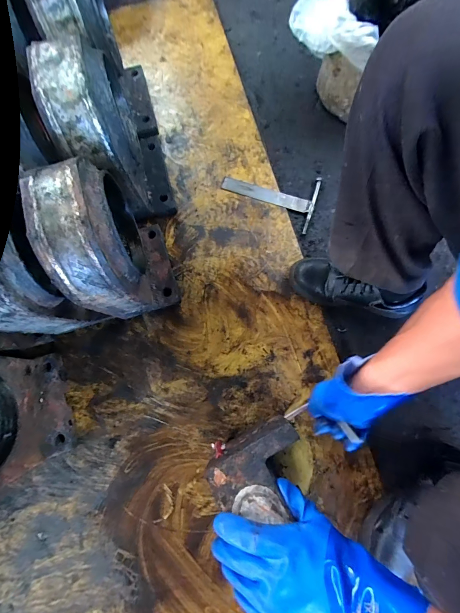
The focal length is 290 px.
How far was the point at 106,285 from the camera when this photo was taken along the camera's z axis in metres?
0.43

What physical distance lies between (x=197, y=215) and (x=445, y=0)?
0.55 meters

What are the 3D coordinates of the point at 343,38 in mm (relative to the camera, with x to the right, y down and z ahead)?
(237, -557, 608)

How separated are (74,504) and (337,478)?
0.53 meters

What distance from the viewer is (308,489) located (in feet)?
1.91

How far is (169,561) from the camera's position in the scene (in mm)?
563

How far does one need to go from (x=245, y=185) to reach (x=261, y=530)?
0.69 metres

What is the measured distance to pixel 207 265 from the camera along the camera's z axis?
0.68 m

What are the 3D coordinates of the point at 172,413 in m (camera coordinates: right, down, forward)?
(-0.121, 0.226, 0.617)

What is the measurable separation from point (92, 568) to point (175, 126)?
3.341 feet

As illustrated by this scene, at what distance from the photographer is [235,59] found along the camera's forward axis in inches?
33.13

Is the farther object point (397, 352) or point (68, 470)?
point (68, 470)

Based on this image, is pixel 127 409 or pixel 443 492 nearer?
pixel 443 492

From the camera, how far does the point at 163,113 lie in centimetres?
79.2

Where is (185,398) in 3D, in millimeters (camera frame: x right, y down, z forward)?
(-95, 196, 623)

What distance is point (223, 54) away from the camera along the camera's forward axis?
833 millimetres

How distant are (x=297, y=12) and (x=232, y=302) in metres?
0.65

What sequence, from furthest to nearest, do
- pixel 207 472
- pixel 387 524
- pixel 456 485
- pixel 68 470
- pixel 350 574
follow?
pixel 68 470 > pixel 387 524 > pixel 456 485 > pixel 207 472 > pixel 350 574

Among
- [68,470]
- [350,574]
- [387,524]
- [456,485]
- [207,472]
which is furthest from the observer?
[68,470]

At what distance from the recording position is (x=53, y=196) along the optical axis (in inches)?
15.31

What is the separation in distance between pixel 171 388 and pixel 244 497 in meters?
0.29

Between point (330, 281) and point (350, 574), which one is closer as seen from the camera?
point (350, 574)

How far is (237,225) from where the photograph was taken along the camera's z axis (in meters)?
0.71
